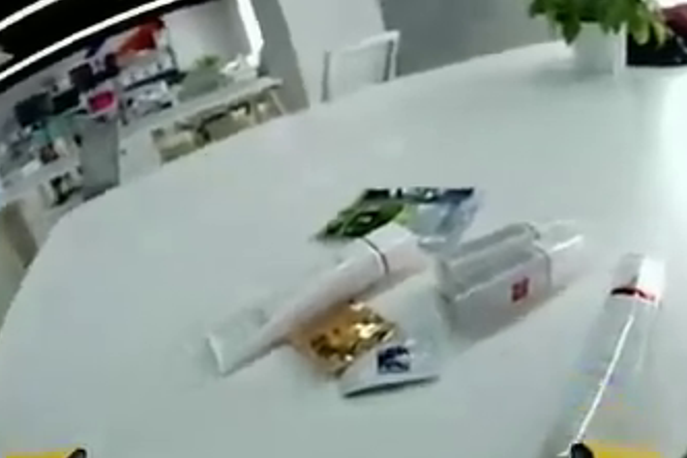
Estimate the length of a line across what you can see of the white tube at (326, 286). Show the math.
Physical span ≈ 19.1 cm
Edge pixels: (212, 349), (415, 239)
Span in the image = √((415 − 212)² + (349 − 239)²) = 231 px
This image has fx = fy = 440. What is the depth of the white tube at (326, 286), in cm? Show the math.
Depth = focal length × physical span ÷ span in the image = 440 × 19.1 ÷ 231 = 36.4 cm
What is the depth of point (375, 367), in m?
0.279
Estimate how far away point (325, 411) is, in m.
0.264
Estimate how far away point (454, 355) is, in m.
0.271
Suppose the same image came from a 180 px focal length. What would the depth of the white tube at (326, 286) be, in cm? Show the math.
Depth = focal length × physical span ÷ span in the image = 180 × 19.1 ÷ 231 = 14.9 cm
